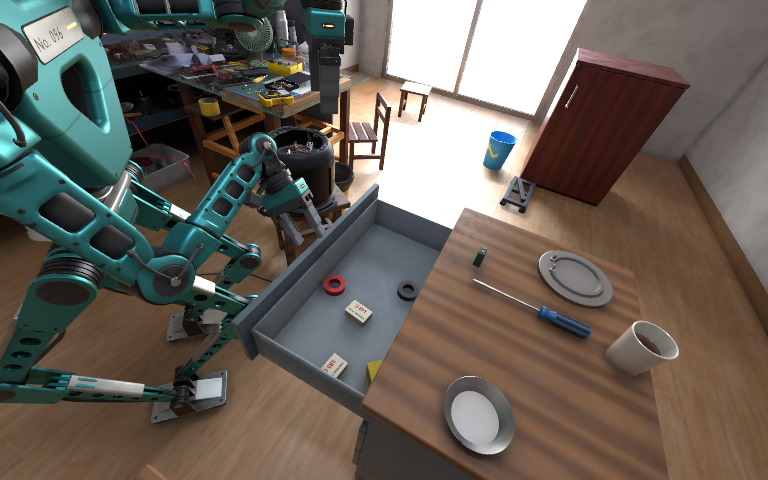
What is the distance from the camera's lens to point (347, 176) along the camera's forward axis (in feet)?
5.560

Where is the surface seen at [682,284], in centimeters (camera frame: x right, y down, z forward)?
(166.3, 24.8, 167.9)

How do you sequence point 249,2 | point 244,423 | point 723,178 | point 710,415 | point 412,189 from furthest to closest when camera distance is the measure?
1. point 723,178
2. point 412,189
3. point 710,415
4. point 244,423
5. point 249,2

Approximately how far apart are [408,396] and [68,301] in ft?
1.988

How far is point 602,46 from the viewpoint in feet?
8.780

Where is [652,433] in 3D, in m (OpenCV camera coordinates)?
(0.443, 0.319, 0.497)

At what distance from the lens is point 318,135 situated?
119.7cm

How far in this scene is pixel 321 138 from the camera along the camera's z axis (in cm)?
118.4

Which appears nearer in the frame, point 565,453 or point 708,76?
point 565,453

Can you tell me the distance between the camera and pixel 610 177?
1.993 meters

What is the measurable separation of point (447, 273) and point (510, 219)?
4.634 ft

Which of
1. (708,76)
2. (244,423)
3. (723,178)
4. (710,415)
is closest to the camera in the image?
(244,423)

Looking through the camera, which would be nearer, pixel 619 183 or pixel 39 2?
pixel 39 2

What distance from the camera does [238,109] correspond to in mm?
1493

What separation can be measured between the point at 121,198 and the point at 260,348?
42.0cm

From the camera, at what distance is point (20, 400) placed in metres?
0.663

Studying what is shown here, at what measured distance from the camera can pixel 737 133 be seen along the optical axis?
7.527ft

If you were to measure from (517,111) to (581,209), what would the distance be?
168.4 cm

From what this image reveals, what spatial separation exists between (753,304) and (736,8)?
7.365 feet

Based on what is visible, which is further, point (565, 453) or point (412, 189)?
point (412, 189)

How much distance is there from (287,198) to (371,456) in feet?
1.993

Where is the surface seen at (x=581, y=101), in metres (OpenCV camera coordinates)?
(1.198, -0.840, 1.827)

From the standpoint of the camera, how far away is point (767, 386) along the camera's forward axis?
1.283 m
